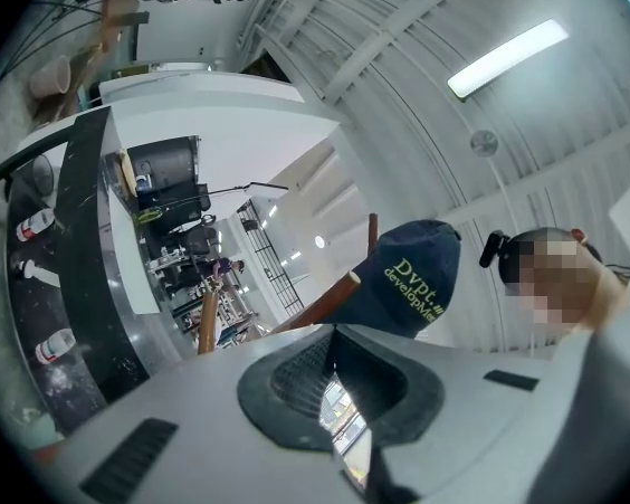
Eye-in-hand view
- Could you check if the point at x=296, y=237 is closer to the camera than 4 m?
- No.
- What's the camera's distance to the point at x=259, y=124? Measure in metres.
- Approximately 1.19 m.
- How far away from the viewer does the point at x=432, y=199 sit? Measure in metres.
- Approximately 1.45 m.
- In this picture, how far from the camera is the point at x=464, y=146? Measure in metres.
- Approximately 1.02 m.
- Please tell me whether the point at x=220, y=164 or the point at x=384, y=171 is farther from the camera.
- The point at x=220, y=164.
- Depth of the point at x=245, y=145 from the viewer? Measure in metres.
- Approximately 1.93 m.
